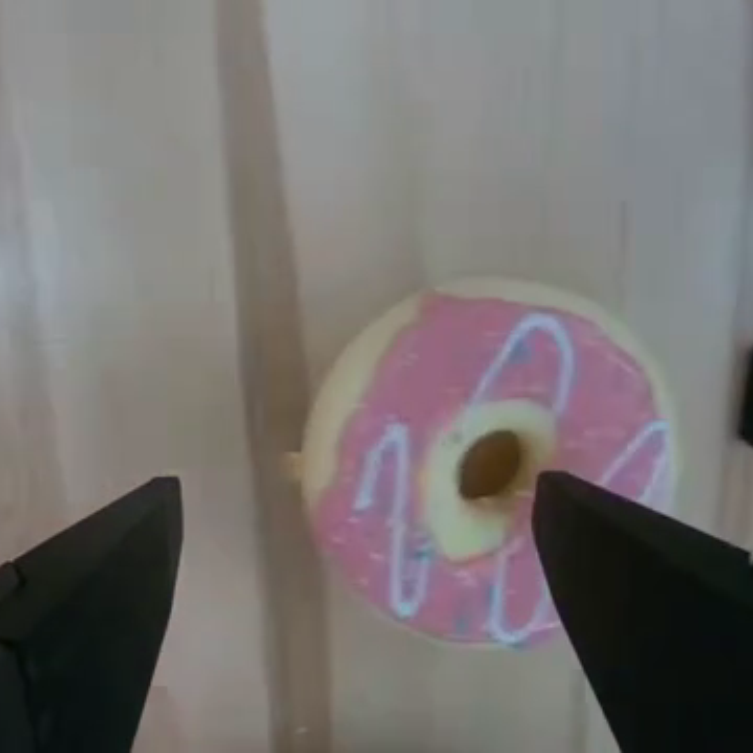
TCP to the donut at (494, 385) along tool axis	3 cm.
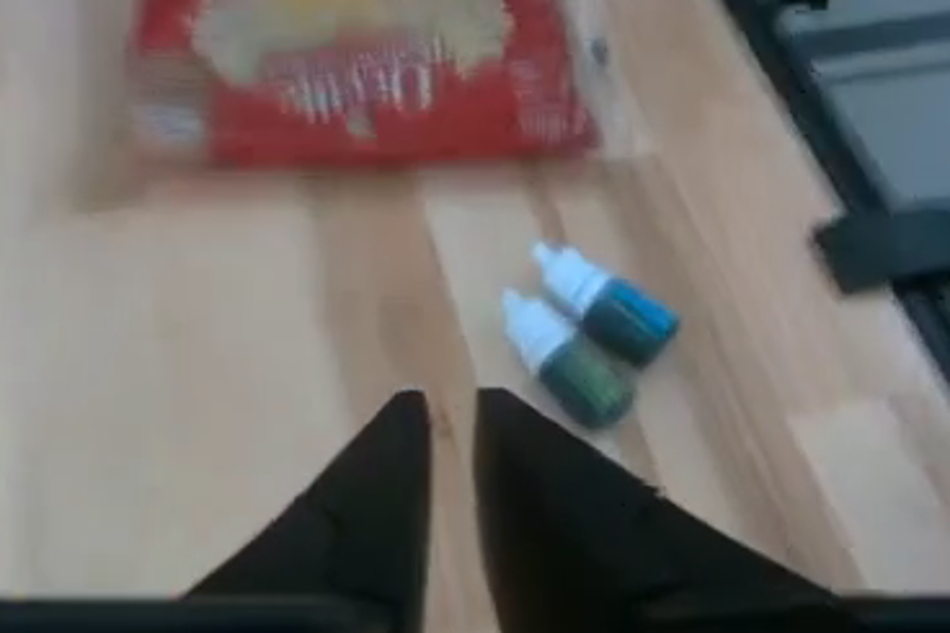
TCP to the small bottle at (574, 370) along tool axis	12 cm.
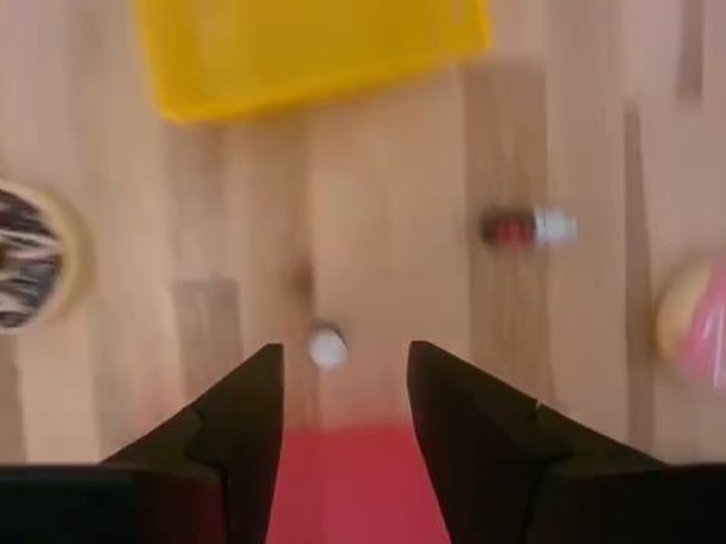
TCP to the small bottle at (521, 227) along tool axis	17 cm.
